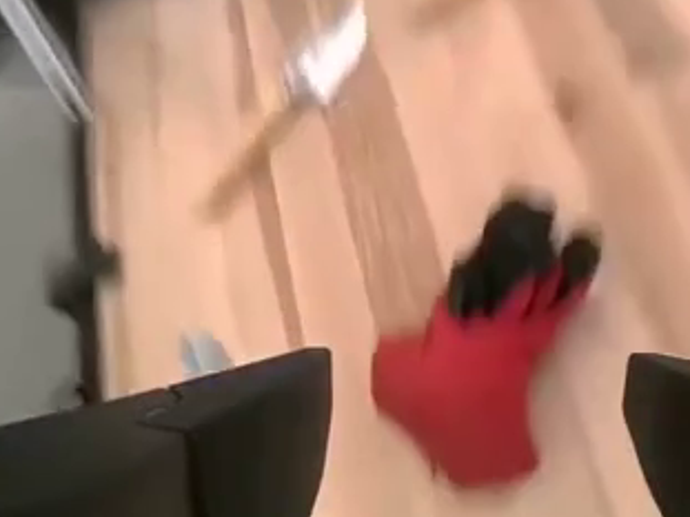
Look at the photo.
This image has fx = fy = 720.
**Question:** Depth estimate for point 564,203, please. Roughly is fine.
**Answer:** 0.36 m or so.

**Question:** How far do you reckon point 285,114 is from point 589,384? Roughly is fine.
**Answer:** Roughly 0.26 m.

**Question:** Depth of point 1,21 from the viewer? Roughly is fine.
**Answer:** I'd say 0.63 m.

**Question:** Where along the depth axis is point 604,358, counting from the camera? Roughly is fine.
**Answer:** About 0.33 m from the camera.

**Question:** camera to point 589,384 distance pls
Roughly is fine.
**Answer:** It's about 0.33 m away.

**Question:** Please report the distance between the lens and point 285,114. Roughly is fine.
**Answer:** Roughly 0.47 m.

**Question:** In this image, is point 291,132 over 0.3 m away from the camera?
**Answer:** yes

